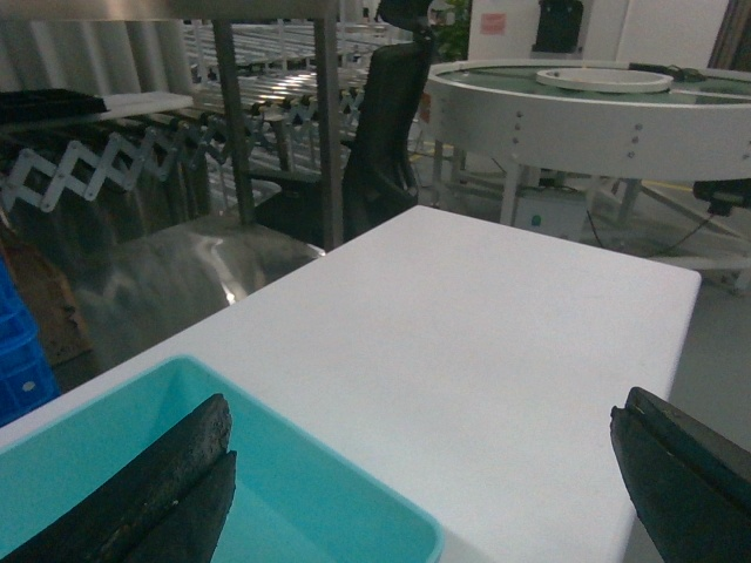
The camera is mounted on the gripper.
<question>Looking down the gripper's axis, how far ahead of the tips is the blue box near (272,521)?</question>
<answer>13.6 cm</answer>
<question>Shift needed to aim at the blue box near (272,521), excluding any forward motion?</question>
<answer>left 9.0 cm, down 24.5 cm</answer>
